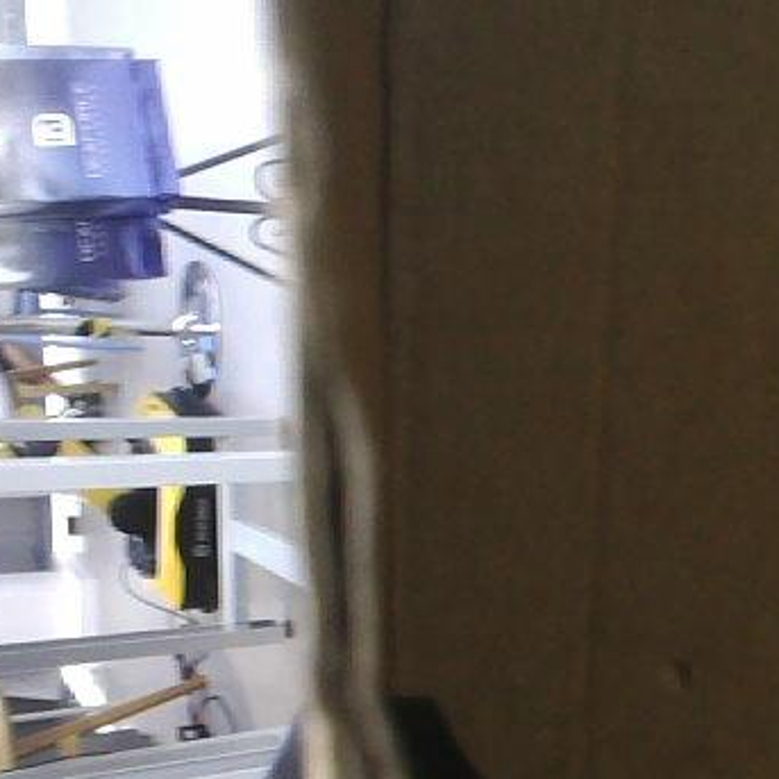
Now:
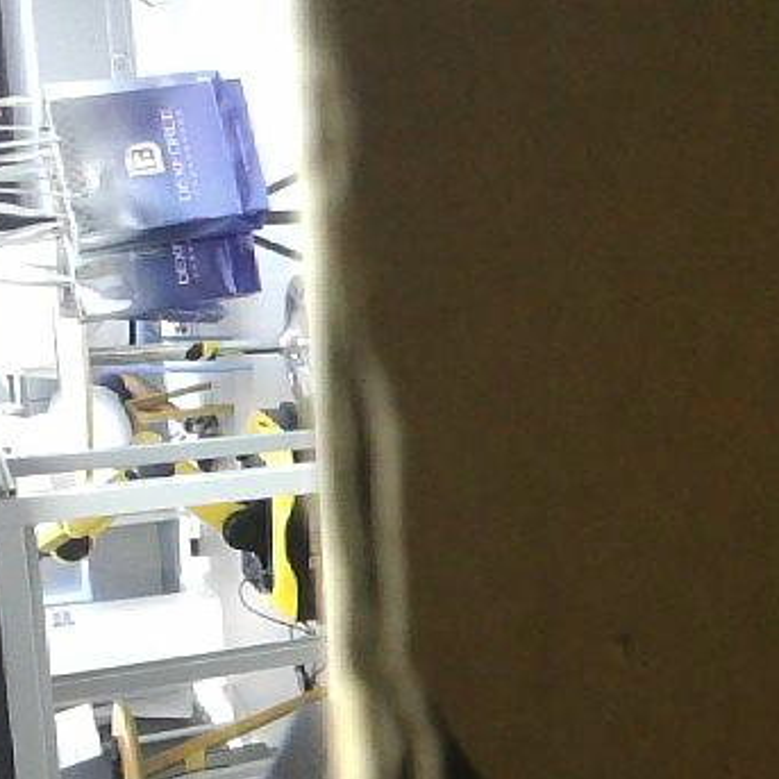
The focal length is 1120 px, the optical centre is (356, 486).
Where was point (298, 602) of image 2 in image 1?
[185, 591]
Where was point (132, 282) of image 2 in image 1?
[33, 254]
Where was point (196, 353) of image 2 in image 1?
[86, 329]
